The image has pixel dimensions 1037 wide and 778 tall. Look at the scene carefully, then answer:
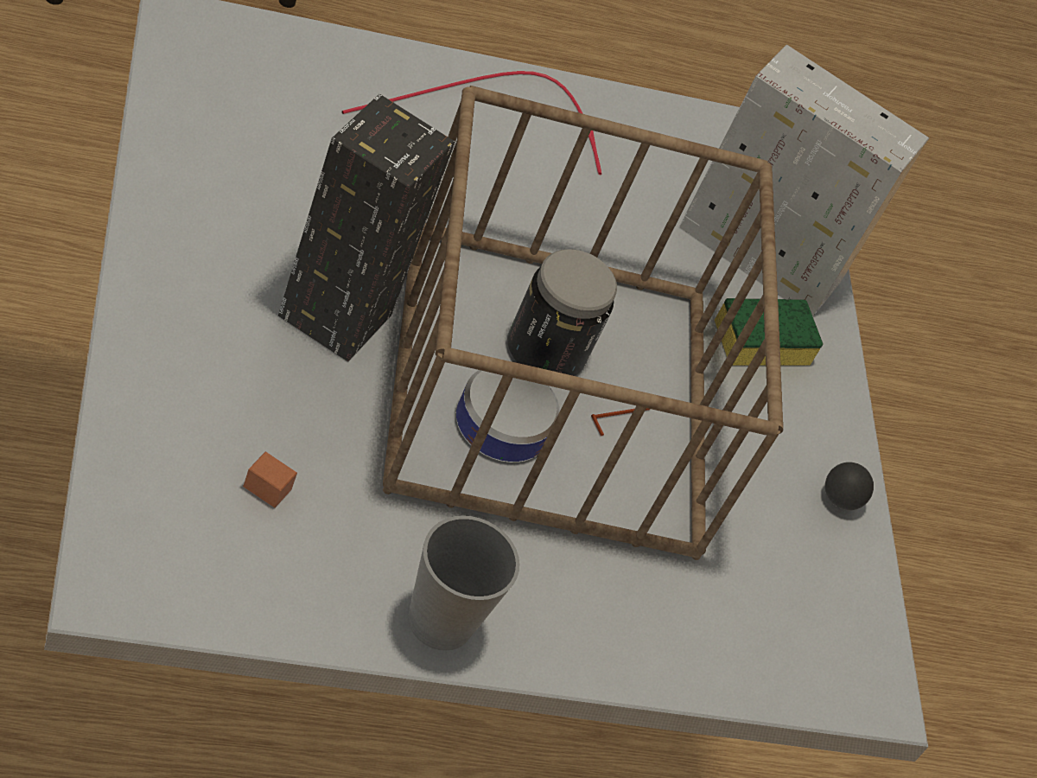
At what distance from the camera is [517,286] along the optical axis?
184.8cm

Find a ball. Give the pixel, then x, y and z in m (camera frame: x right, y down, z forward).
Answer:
(849, 486), at (0.289, 0.085, 1.762)

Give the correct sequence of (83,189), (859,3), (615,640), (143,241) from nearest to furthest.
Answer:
(615,640)
(143,241)
(83,189)
(859,3)

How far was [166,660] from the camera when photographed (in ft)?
5.024

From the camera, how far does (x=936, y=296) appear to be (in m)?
3.322

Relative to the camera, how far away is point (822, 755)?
106.08 inches

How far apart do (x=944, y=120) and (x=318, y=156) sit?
2.002m

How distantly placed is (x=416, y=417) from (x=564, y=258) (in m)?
0.242

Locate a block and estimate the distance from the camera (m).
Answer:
[270,479], 1.605 m

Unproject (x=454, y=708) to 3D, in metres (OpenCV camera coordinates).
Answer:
(-0.081, 0.408, 2.577)

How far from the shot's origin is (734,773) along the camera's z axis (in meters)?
2.637

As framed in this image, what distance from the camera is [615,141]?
2010mm

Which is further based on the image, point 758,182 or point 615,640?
point 758,182

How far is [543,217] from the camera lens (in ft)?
5.999

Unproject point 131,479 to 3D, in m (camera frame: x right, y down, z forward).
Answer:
(-0.307, 0.072, 1.599)

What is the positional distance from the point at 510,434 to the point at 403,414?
0.311ft

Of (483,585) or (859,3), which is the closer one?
(483,585)

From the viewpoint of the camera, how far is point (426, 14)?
3395 millimetres

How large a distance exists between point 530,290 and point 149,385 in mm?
335
